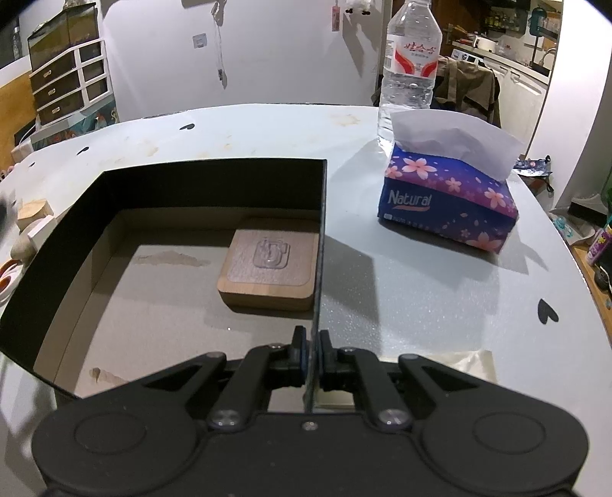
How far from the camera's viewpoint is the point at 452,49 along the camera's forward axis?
1.897 meters

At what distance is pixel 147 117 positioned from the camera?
1.539 ft

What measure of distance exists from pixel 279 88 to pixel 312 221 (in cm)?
93.1

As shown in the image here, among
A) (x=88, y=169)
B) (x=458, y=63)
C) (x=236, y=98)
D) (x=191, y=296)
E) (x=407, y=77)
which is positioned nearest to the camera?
(x=191, y=296)

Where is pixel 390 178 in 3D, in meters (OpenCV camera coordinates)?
(0.059, -0.065, 0.202)

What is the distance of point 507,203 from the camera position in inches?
7.12

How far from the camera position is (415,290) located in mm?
193

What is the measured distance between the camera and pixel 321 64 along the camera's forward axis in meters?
0.824

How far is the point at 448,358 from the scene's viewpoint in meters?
0.155

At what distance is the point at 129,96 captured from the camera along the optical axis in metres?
0.878

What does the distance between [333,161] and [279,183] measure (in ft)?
0.455

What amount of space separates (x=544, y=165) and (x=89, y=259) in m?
1.714

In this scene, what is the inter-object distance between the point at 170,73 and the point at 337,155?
999 millimetres

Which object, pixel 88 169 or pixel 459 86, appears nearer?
pixel 88 169

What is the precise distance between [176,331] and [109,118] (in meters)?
1.268

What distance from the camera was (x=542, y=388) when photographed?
0.136m

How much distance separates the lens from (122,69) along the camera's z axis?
77.9 centimetres

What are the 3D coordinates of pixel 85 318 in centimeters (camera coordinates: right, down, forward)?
(-17.9, 4.2, 16.9)

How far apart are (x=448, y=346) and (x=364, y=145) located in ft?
0.897

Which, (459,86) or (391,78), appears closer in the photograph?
(391,78)

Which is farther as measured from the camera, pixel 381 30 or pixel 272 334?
pixel 381 30

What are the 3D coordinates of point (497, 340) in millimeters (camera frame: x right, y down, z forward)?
(129, 53, 164)

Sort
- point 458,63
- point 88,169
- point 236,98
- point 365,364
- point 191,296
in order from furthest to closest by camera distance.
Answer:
point 236,98 → point 458,63 → point 88,169 → point 191,296 → point 365,364
